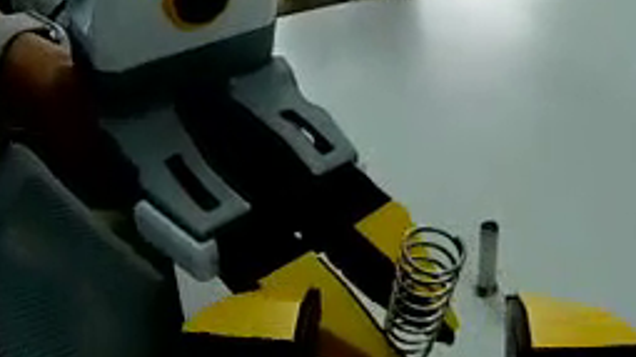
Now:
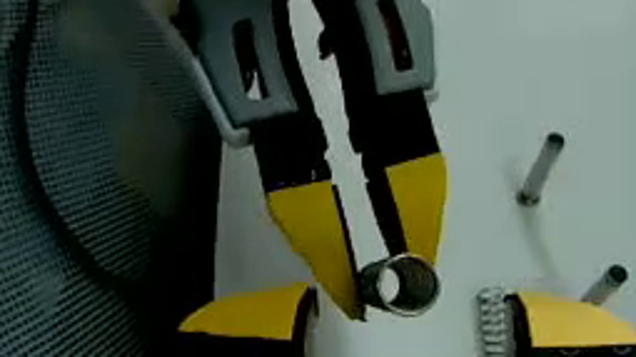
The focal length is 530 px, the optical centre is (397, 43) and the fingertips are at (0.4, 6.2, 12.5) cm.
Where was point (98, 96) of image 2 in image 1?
[55, 310]
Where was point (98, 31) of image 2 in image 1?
[39, 245]
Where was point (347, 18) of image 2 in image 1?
[262, 133]
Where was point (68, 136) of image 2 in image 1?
[36, 349]
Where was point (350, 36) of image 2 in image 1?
[270, 145]
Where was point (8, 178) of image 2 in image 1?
out of view
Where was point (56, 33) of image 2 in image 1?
[1, 253]
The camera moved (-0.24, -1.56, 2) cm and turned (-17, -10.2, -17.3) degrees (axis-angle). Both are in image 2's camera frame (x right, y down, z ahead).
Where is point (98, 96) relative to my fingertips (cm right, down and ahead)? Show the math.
In image 1: (55, 310)
Lens distortion: too large to triangulate
Depth by eye ≈ 26.2 cm
Right of the camera ≈ -16.7 cm
Down from the camera ≈ 2.9 cm
Offset = (right, down, depth) - fingertips = (-16.7, 2.9, 26.2) - (0.4, 6.2, 12.5) = (-17.1, -3.3, 13.7) cm
Between the fingers? no
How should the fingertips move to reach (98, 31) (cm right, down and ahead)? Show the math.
In image 1: (39, 245)
Lens distortion: too large to triangulate
Depth by eye ≈ 27.1 cm
Right of the camera ≈ -17.2 cm
Down from the camera ≈ -0.7 cm
Offset = (right, down, depth) - fingertips = (-17.2, -0.7, 27.1) - (0.4, 6.2, 12.5) = (-17.6, -6.9, 14.6) cm
Between the fingers? no
